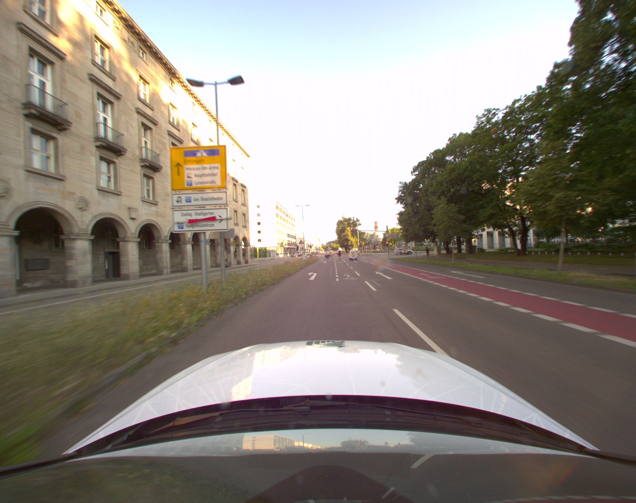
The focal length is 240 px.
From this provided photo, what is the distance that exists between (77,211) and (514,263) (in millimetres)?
31163

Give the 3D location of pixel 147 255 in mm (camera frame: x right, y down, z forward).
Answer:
(-18061, 584, 24611)

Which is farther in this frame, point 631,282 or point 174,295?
point 631,282

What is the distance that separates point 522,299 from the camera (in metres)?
7.12

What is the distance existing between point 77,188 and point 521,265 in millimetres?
30401

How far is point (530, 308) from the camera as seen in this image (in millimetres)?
6075

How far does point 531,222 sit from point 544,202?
153 centimetres

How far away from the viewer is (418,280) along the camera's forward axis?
1217 centimetres

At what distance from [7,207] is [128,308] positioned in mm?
14187

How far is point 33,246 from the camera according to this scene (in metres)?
15.2

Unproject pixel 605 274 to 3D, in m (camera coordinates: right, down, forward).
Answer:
(13.27, 1.13, 11.15)

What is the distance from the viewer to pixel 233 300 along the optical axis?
7356 millimetres

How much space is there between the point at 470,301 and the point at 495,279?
6484mm

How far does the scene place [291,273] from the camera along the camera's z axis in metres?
15.9

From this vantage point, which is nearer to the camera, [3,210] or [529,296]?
[529,296]

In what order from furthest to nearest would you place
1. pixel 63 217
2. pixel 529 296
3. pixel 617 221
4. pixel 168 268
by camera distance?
pixel 168 268 > pixel 617 221 > pixel 63 217 > pixel 529 296

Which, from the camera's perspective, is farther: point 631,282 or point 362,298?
point 631,282

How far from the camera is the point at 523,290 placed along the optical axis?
8684 millimetres

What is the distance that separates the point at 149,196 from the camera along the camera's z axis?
68.8ft

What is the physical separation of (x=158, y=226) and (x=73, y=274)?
7704mm

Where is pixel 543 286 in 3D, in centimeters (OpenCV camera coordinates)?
(880, 143, 947)

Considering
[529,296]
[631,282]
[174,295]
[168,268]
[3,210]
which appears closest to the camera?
[174,295]

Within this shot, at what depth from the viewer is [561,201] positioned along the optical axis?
35.6ft
